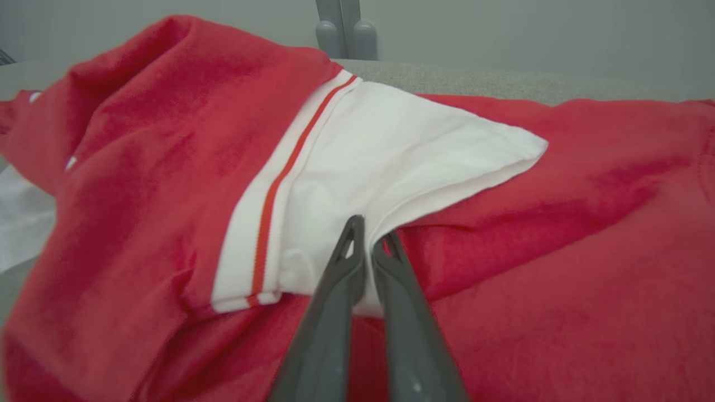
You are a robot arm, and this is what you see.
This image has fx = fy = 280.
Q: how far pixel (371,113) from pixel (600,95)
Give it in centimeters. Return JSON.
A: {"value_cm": 15.8}
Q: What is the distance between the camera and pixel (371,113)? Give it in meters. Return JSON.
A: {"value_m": 0.171}
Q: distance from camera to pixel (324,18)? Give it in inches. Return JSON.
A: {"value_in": 17.9}
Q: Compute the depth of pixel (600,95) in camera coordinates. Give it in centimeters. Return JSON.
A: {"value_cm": 18.1}
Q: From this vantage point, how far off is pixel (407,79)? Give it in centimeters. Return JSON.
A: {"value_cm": 20.6}
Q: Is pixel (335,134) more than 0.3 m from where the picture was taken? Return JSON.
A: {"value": false}
